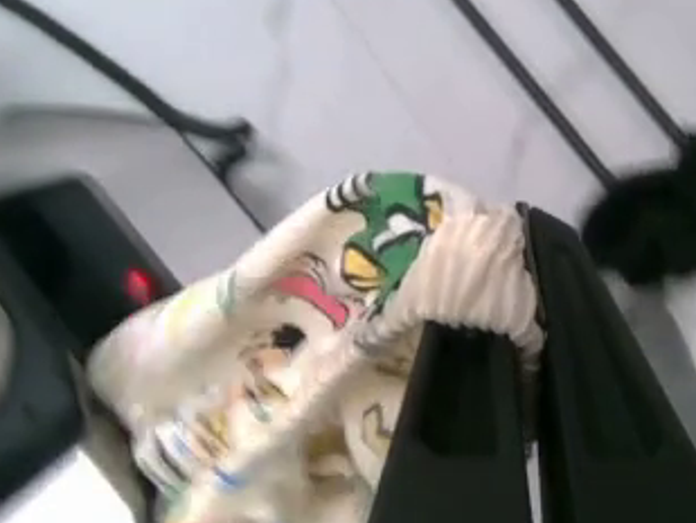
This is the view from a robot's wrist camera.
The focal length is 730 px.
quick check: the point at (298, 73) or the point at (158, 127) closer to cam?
the point at (158, 127)
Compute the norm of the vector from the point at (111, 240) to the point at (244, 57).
42.5cm
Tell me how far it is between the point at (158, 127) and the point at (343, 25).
42.2cm
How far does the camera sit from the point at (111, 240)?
70.5cm
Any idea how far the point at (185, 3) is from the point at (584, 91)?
58.9cm
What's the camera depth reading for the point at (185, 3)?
104.2cm
